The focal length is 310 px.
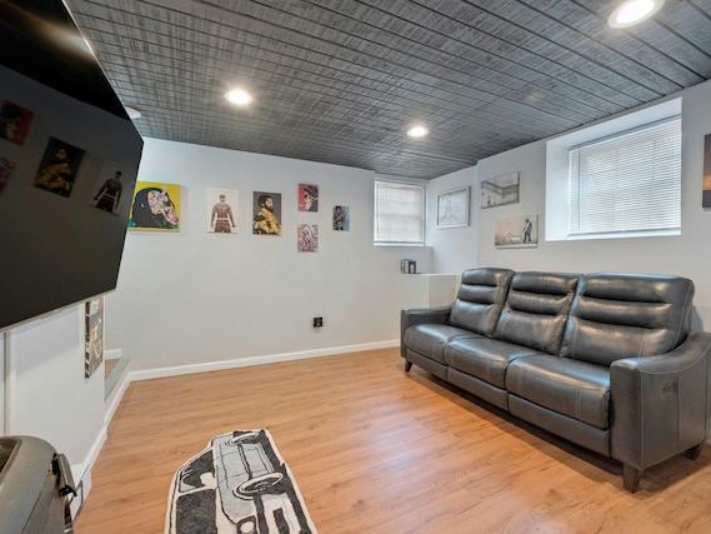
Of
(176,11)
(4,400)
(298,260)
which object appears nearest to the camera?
(4,400)

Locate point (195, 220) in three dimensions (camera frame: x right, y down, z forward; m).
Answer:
(-1.66, -0.48, 3.15)

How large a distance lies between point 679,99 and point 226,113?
327 centimetres

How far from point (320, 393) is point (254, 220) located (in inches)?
76.4

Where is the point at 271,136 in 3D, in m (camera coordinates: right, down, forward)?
(-0.81, -1.25, 2.96)

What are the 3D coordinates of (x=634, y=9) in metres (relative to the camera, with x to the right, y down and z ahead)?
(1.27, -1.18, 1.49)

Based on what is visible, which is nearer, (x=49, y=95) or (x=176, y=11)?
(x=49, y=95)

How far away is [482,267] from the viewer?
12.0 feet

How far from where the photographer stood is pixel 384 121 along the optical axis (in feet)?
8.80

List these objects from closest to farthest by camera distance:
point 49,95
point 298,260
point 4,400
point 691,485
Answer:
point 49,95, point 4,400, point 691,485, point 298,260

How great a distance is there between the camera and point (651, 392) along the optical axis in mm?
1574

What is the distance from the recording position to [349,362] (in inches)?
141

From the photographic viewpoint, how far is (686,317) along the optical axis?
200 cm

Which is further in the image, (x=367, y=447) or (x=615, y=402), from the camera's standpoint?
(x=367, y=447)

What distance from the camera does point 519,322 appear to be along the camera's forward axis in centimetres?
270

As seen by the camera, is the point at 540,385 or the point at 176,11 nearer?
the point at 176,11

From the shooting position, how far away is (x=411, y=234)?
15.0 feet

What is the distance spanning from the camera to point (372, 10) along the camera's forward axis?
1.46 meters

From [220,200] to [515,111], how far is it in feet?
9.32

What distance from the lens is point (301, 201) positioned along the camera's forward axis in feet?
12.0

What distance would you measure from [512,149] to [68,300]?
378 cm

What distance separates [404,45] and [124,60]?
1623 mm

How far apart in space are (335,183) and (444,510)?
3318 mm
